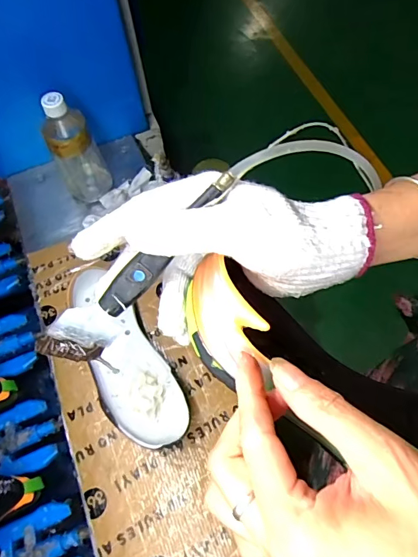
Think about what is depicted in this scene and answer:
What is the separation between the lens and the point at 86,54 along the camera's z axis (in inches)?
25.21

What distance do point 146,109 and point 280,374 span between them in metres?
0.701

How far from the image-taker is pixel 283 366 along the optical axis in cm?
19.9

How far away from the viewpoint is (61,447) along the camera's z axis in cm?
57.7

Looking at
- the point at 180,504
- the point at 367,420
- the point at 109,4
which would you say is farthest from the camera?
the point at 109,4

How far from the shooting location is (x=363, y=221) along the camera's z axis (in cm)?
25.4

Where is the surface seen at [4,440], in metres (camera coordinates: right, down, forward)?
(-0.282, 0.225, 0.578)

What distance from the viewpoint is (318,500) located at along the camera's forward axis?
156 millimetres

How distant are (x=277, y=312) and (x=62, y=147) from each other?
1.481ft

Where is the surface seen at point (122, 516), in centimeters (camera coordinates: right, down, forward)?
(-10.4, 28.5, 49.9)

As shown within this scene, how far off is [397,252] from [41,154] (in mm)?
648

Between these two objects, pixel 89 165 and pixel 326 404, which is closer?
pixel 326 404

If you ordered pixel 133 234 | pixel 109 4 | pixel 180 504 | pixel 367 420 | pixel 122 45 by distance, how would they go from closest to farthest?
1. pixel 367 420
2. pixel 133 234
3. pixel 180 504
4. pixel 109 4
5. pixel 122 45

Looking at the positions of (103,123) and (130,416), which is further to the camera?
(103,123)

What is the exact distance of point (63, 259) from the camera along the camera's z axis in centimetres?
65.5

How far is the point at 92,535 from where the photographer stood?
0.494 metres

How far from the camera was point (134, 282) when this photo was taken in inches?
10.03

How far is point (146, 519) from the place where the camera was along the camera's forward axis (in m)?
0.496

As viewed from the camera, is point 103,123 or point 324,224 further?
point 103,123

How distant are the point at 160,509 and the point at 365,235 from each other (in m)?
0.419

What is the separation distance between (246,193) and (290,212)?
0.091 feet

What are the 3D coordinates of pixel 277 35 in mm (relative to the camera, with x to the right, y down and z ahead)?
(322, -1149, 1974)

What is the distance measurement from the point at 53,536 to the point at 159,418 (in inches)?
8.02
